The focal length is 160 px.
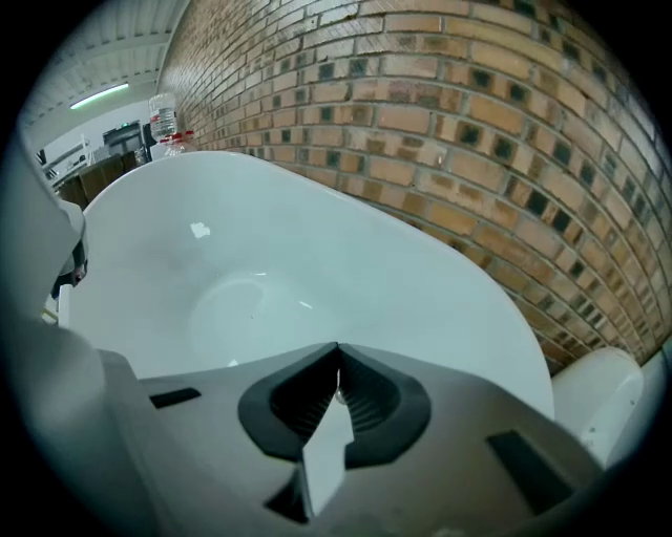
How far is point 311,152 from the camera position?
40.9cm

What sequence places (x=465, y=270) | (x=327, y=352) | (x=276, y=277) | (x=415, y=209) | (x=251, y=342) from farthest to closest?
(x=276, y=277), (x=251, y=342), (x=415, y=209), (x=465, y=270), (x=327, y=352)

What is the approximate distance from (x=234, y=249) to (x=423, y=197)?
732mm

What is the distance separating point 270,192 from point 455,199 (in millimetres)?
556

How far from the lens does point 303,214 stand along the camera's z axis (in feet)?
1.550

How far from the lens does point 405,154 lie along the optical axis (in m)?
0.286

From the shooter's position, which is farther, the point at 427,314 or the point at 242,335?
the point at 242,335

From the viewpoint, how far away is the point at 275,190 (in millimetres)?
497

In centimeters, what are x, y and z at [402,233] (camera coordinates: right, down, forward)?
(14.9, -7.7, 33.8)

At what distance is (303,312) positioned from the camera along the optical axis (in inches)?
22.55

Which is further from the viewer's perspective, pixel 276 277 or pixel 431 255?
pixel 276 277

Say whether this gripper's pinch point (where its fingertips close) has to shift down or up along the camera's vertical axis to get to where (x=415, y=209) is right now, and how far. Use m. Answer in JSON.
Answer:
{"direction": "up", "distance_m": 0.191}

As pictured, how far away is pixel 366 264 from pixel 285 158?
45.8 centimetres

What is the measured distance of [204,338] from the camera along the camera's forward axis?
47.3cm

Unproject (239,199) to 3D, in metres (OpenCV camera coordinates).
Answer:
(-0.398, -0.277, 0.562)

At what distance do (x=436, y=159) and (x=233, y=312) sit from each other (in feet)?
2.595

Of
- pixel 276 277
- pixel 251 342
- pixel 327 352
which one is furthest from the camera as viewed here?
pixel 276 277

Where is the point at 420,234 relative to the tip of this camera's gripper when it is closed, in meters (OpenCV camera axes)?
(0.194, -0.126, 0.219)

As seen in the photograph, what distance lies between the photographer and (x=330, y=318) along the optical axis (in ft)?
1.794

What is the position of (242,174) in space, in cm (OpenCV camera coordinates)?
(-38.3, -37.6, 53.1)

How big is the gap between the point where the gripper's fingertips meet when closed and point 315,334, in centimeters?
47.2

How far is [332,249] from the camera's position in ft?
1.521

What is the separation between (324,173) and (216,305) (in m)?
0.656

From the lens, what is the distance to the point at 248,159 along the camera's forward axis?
1.715 ft

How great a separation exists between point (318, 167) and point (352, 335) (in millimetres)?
542

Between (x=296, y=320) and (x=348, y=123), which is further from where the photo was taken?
(x=296, y=320)

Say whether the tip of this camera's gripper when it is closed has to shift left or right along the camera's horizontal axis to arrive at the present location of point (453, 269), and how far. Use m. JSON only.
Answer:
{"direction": "right", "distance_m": 0.255}
